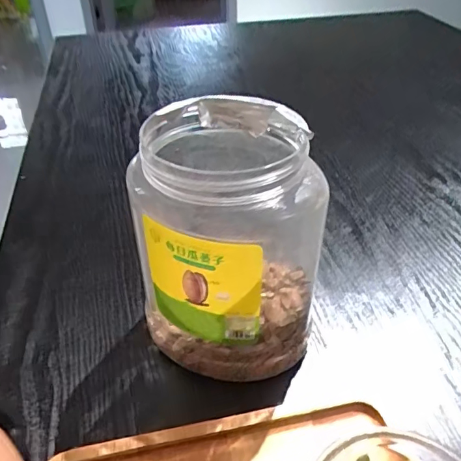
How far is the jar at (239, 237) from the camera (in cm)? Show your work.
Endpoints: (227, 94), (227, 381)
True size ≈ 17.9 cm
Size in pixels = 381 - 94 = 287 px
Focal length ≈ 460 px
Distance from the camera = focal length × true size / size in pixels = 460 × 17.9 / 287 = 28.7 cm
